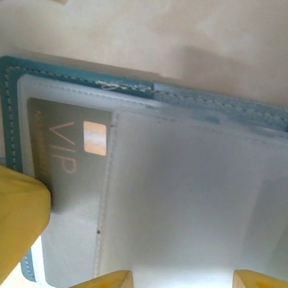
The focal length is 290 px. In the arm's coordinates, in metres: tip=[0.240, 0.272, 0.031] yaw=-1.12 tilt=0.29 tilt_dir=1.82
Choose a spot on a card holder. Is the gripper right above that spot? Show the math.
Card holder: pixel (10, 89)
Where the gripper would land: (198, 245)
Error right in the image ≈ -0.070 m
Error up in the image ≈ 0.056 m
Image right, in the arm's axes = (cos(yaw), sin(yaw)) = (cos(-1.12), sin(-1.12)) = (0.436, -0.900)
Image up, in the arm's axes = (-sin(yaw), cos(yaw)) = (0.900, 0.436)
Move = error right × image right + error up × image up = -0.070 × (0.436, -0.900) + 0.056 × (0.900, 0.436) = (0.020, 0.087) m
Goal = tip + move = (0.240, 0.272) + (0.020, 0.087) = (0.260, 0.359) m
Distance to move = √(0.020² + 0.087²) = 0.089 m
Lined up (within 0.02 m)? 0.089 ≥ 0.02, so no
